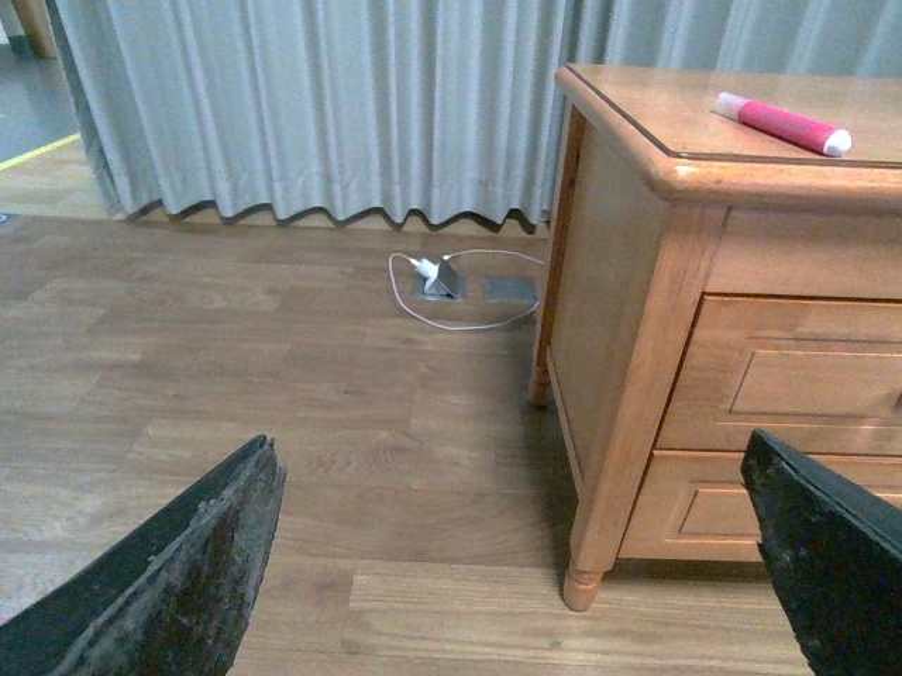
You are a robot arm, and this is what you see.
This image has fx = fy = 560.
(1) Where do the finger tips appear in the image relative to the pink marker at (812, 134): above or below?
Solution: below
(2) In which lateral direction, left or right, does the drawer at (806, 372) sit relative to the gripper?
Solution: right
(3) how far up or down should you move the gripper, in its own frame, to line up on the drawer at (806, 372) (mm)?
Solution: down: 167 mm
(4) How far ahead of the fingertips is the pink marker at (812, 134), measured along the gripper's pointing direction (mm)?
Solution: about 293 mm
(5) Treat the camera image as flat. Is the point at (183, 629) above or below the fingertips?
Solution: below
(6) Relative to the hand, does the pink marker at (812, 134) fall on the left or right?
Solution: right
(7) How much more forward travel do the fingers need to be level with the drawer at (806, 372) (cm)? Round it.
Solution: about 29 cm
